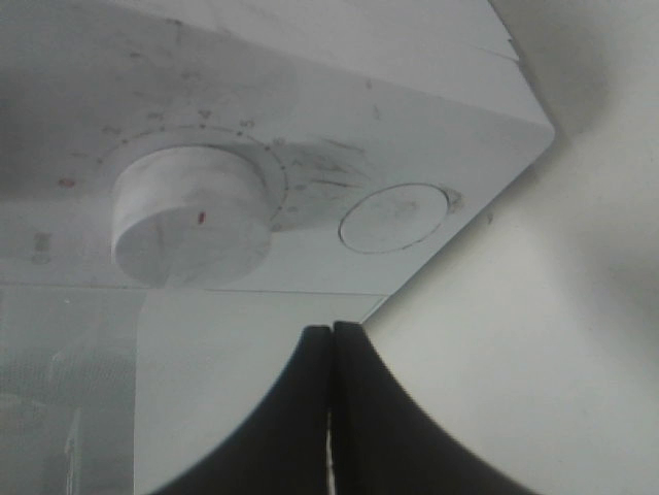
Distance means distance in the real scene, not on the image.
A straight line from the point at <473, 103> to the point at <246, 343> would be 13.5 centimeters long.
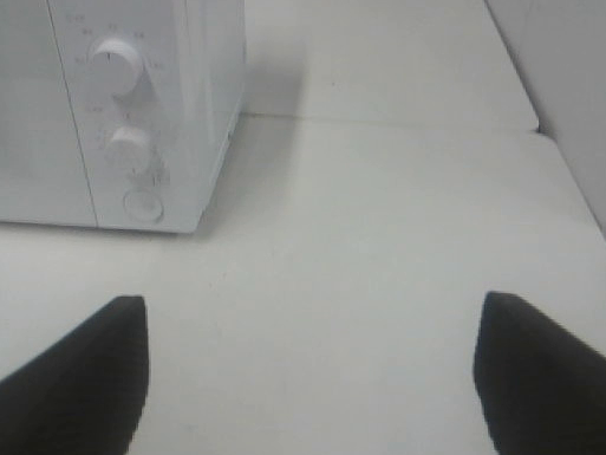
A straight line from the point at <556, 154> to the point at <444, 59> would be 27.0 centimeters long.
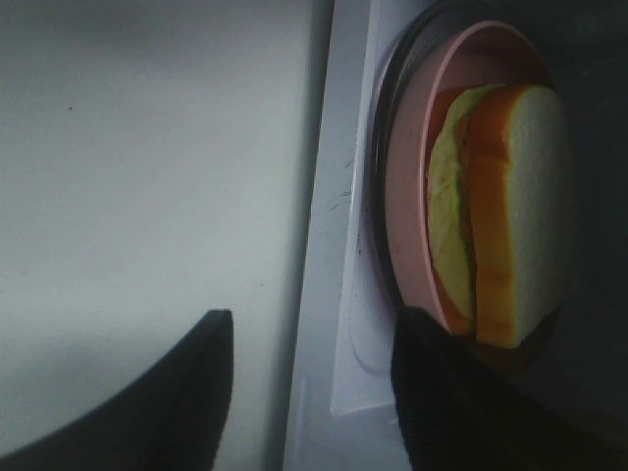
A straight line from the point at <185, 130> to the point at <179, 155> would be 1.3 centimeters long.
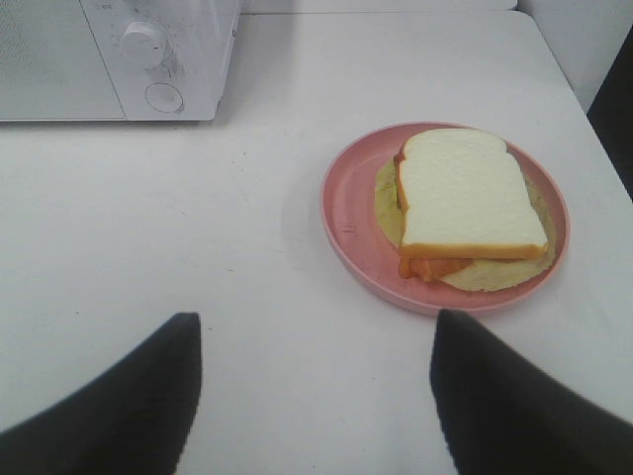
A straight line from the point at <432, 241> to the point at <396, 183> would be 7.2 centimeters long.
